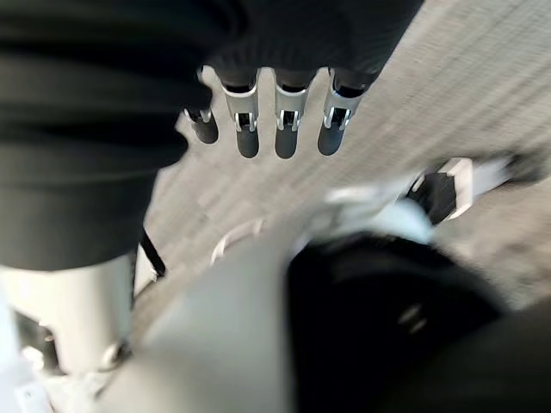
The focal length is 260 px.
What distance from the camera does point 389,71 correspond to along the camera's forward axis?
2.244 feet

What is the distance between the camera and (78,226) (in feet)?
0.317

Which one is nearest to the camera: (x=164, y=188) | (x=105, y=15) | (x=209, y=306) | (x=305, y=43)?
(x=105, y=15)

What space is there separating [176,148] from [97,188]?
0.040 metres

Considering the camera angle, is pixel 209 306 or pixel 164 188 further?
pixel 164 188

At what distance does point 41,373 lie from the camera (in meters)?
0.148

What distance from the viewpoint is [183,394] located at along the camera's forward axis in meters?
0.131

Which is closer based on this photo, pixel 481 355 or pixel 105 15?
pixel 105 15

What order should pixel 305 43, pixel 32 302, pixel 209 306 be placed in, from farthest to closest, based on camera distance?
1. pixel 209 306
2. pixel 32 302
3. pixel 305 43

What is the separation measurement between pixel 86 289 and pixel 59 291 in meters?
0.011

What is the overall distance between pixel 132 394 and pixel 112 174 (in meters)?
0.135

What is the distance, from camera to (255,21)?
6.0 centimetres

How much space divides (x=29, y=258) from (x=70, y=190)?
35 millimetres

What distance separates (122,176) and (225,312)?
4.16 inches

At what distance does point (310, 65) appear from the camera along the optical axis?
0.076 meters

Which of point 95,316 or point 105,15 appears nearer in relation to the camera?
point 105,15

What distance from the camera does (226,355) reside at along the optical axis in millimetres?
141

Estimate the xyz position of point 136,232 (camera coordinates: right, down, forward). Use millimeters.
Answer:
(-59, 7, 116)

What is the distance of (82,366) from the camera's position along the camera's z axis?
14.6 centimetres

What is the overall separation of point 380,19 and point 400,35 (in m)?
0.016

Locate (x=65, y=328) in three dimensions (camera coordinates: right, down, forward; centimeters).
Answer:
(-10.2, 5.6, 12.9)

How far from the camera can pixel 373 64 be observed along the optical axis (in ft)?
0.258

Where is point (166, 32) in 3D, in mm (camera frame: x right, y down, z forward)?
(-20, -36, 51)
